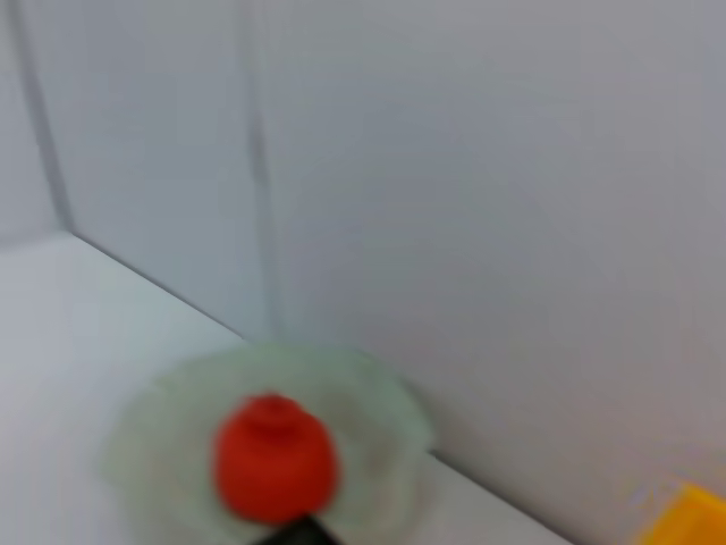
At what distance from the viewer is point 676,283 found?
332 millimetres

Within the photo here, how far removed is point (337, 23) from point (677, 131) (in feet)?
0.680

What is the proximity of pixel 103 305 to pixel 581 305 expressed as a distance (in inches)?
19.21

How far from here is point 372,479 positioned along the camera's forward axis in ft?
1.534

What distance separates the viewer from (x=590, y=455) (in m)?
0.410

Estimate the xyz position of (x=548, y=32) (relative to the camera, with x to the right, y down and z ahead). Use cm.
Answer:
(8.4, -11.4, 32.5)

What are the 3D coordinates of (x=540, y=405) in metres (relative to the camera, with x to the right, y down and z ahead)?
(0.104, 0.080, 0.422)

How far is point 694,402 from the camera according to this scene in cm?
35.0

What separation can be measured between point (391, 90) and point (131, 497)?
0.322 m

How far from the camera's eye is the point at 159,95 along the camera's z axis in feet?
1.891

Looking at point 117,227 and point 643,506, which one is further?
point 117,227

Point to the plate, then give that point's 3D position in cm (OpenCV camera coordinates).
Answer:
(159, 420), at (-15.0, 10.4, 49.2)

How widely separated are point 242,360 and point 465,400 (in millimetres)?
177

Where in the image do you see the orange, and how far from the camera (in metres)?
(273,457), 0.441 metres

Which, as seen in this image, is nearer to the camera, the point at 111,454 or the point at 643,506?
the point at 643,506

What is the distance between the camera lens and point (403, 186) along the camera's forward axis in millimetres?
428

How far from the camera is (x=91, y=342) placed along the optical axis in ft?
2.070

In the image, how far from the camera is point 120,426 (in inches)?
19.08

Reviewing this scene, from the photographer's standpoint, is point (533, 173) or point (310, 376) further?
point (310, 376)
